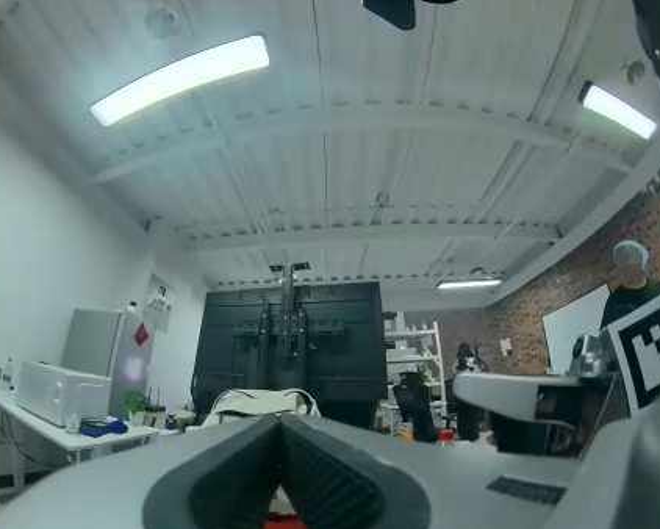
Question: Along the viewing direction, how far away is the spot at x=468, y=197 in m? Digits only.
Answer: 2.74

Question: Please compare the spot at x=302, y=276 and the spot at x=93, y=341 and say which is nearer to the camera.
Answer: spot at x=93, y=341

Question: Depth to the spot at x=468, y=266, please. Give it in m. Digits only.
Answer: 4.31

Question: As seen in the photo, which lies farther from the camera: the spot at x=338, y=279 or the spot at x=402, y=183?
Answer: spot at x=338, y=279

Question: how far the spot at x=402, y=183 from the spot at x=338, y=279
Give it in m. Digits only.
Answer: 2.35

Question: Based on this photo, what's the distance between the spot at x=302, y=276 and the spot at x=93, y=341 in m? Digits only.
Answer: 3.41

